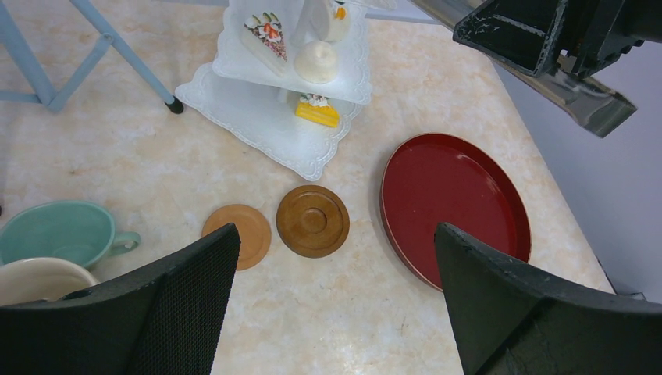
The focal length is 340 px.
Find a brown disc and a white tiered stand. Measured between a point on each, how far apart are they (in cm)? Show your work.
Brown disc: pixel (311, 216), depth ≈ 49.8 cm
White tiered stand: pixel (235, 90), depth ≈ 53.9 cm
Offset in the image plane ≈ 23.5 cm
Depth offset = 53.9 - 49.8 = 4.1 cm
Total distance = √(offset in the image plane² + depth offset²) = √(23.5² + 4.1²) = 23.9 cm
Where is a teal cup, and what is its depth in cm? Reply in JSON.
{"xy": [62, 230], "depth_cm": 36.6}
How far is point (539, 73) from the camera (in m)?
0.20
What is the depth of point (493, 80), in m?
0.81
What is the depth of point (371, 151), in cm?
59.5
